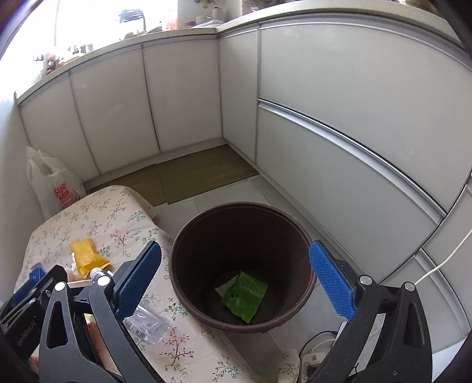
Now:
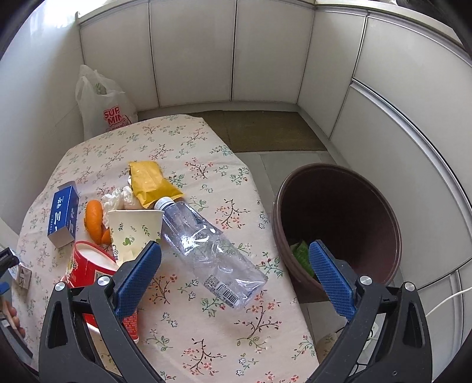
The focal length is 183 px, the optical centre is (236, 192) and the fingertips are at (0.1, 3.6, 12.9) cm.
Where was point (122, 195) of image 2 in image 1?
[71, 270]
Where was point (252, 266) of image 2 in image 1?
[162, 310]
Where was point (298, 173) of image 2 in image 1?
[192, 224]
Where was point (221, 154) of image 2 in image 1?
[135, 221]
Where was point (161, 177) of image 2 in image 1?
[93, 252]
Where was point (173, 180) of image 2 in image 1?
[103, 251]
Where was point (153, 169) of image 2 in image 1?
[87, 246]
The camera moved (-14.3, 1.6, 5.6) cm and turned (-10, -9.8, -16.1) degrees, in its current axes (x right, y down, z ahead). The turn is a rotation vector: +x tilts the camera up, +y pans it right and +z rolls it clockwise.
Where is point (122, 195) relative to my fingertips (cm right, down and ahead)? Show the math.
Same point in image 1: (71, 270)
Lens distortion: too large to triangulate
Depth by eye ~ 24.4 cm
Right of the camera ~ -17.7 cm
Down from the camera ~ 0.4 cm
Offset = (right, down, depth) - fingertips = (-17.7, 0.4, 24.4) - (0.1, 3.6, 12.9) = (-17.8, -3.2, 11.5) cm
Between the fingers? no
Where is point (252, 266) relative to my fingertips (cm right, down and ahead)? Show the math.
Same point in image 1: (162, 310)
Lens distortion: too large to triangulate
Depth by eye ~ 19.7 cm
Right of the camera ~ 1.9 cm
Down from the camera ~ 8.5 cm
Offset = (right, down, depth) - fingertips = (1.9, 8.5, 19.7) - (0.1, 3.6, 12.9) = (1.8, 4.9, 6.8) cm
Between the fingers? no
